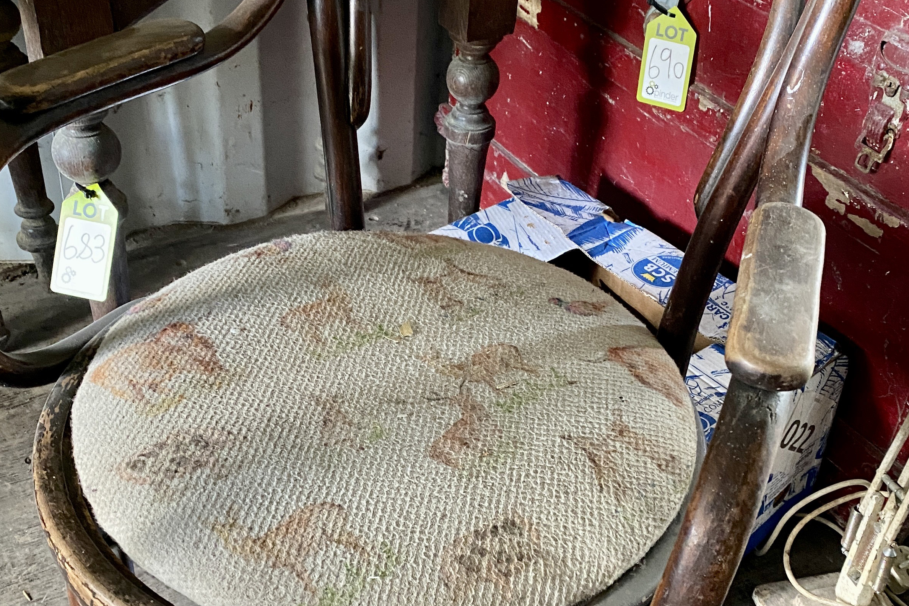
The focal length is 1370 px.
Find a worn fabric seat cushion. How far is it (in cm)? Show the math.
Position in the image: (381, 439)
Endpoints: (71, 425), (691, 444)
Apparent size = √((691 − 71)² + (444 − 425)²) = 620 px
Actual size ≈ 36.6 cm
Depth = focal length × actual size ÷ apparent size = 1370 × 36.6 ÷ 620 = 80.9 cm
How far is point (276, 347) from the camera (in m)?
0.859
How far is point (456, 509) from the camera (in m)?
0.767
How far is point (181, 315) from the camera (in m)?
0.876
